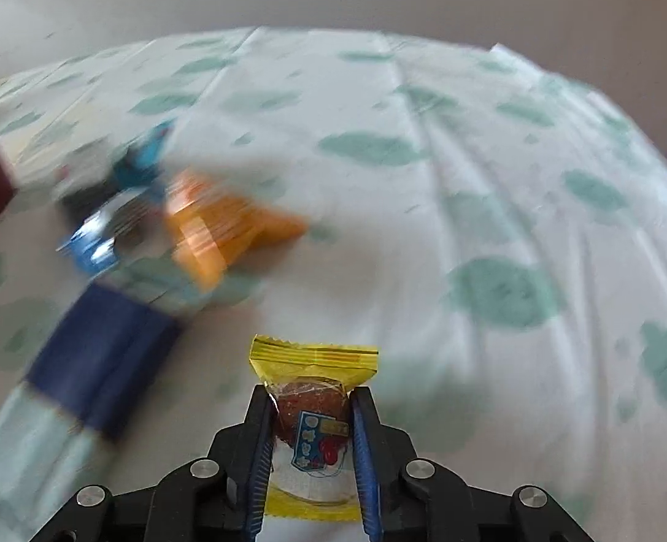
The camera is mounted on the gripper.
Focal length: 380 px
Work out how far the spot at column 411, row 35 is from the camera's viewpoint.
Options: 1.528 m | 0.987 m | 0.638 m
0.987 m
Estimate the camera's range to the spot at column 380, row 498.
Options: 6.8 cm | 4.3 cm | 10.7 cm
6.8 cm
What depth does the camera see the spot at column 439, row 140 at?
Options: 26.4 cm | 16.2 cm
26.4 cm
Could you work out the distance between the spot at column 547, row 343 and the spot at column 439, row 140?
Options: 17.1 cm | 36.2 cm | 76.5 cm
17.1 cm
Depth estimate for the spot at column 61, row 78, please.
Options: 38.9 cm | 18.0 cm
38.9 cm
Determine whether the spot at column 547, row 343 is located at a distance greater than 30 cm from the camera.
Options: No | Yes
No
